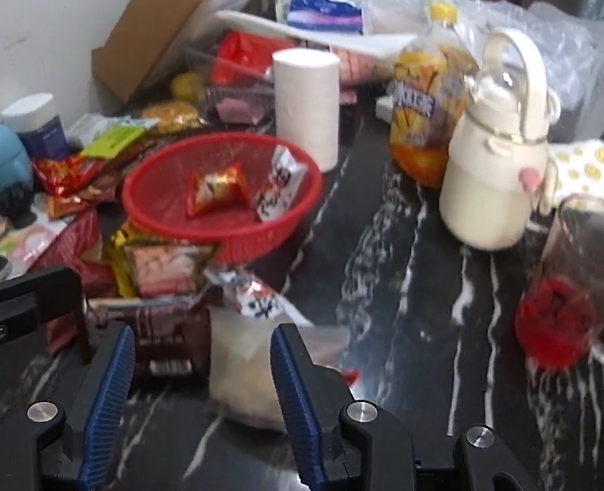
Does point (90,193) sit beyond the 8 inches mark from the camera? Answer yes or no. yes
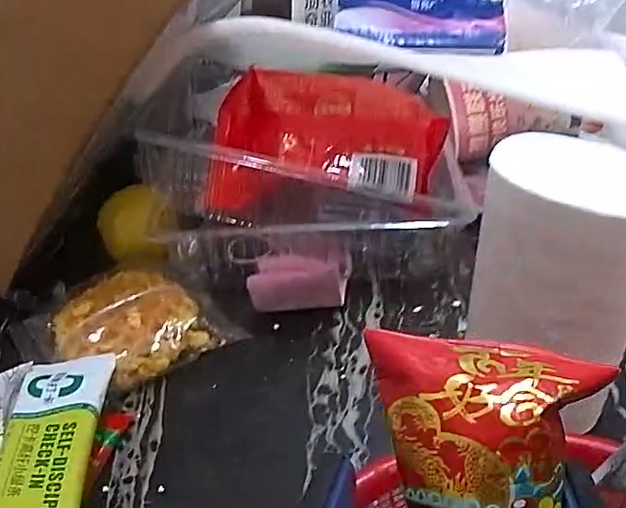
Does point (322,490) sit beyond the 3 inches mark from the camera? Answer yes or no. yes
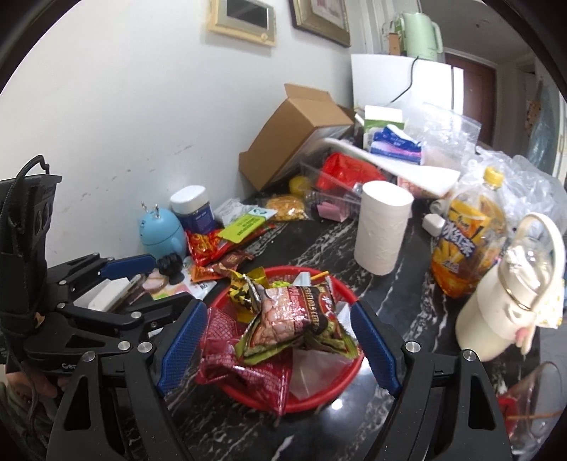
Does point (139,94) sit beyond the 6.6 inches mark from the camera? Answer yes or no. yes
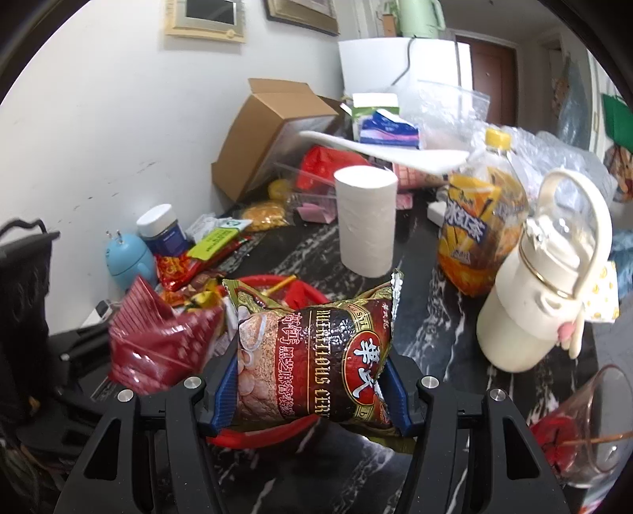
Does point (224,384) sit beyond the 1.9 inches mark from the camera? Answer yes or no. yes
